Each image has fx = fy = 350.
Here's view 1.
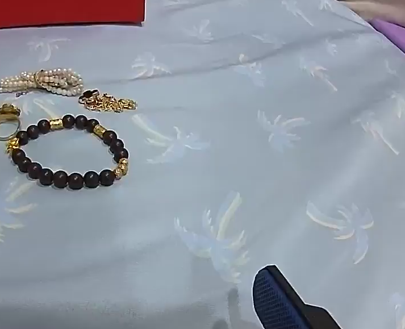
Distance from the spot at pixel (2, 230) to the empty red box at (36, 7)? 24.9 cm.
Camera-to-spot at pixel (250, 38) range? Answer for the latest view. 36.6 cm.
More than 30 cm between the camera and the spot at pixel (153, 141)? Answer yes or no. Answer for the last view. No.
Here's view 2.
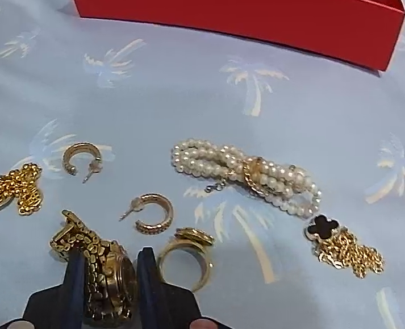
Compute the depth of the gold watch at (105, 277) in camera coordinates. 11.2 cm.
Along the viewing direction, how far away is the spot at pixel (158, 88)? 19.6 cm.
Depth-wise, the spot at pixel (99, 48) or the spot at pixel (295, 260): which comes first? The spot at pixel (295, 260).
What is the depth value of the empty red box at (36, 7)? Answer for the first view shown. 29.3 cm.
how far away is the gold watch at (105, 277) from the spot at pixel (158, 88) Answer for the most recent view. 11.8 cm.
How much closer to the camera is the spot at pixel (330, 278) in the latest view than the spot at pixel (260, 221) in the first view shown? 4.9 cm.
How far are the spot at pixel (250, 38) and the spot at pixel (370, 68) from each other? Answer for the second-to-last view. 16.0 cm.
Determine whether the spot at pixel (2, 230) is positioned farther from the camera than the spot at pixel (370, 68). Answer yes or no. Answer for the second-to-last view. No.
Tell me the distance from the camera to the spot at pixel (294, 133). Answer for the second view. 18.1 cm.
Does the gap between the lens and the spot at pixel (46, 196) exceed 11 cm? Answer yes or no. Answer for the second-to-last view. Yes.
